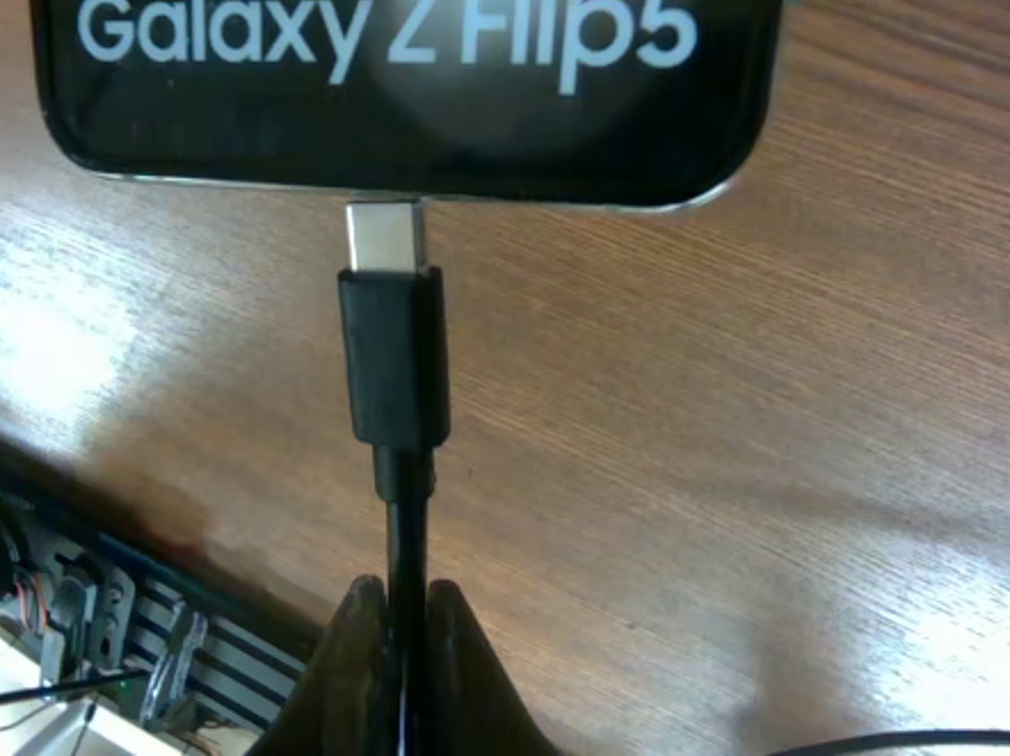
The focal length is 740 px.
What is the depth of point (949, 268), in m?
0.26
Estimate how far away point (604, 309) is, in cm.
30.6
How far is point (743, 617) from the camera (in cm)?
31.3
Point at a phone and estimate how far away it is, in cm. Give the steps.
Pixel: (497, 67)
Opposite edges: (37, 70), (771, 70)
Size in pixels = 771 - 37 = 734 px
True size: about 6.7 cm
Distance = focal length * true size / size in pixels = 740 * 6.7 / 734 = 6.8 cm
